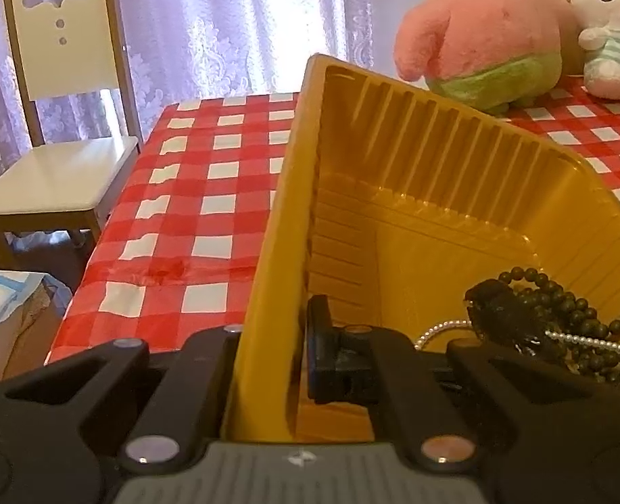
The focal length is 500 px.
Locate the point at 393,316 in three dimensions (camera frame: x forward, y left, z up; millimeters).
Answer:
(228, -38, -30)

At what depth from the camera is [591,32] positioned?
441mm

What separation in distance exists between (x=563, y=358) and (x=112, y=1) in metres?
1.312

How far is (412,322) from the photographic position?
0.229 meters

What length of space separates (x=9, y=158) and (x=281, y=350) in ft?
5.636

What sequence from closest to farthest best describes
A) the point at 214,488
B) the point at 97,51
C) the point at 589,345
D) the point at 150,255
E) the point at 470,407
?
the point at 214,488, the point at 470,407, the point at 589,345, the point at 150,255, the point at 97,51

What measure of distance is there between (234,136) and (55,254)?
117.4 centimetres

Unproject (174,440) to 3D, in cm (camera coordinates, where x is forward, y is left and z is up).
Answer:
(6.4, 1.8, -2.6)

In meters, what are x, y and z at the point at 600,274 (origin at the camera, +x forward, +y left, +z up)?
(0.242, -0.157, -0.017)

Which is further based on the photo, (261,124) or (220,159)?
(261,124)

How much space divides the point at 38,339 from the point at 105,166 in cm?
58.4

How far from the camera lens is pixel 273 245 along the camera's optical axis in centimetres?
14.0

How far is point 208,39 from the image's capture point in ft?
4.185

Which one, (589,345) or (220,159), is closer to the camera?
(589,345)

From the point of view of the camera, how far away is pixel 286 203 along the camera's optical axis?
6.25 inches

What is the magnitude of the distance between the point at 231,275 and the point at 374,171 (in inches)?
4.30

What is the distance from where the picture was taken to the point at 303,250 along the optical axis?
14.3 cm

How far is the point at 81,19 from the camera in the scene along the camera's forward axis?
1140mm

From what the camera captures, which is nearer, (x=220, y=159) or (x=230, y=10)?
(x=220, y=159)

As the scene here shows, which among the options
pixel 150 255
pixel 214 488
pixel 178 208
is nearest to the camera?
pixel 214 488

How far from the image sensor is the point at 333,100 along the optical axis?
276mm

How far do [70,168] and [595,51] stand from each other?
122.3 cm

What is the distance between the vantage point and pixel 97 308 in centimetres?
29.3
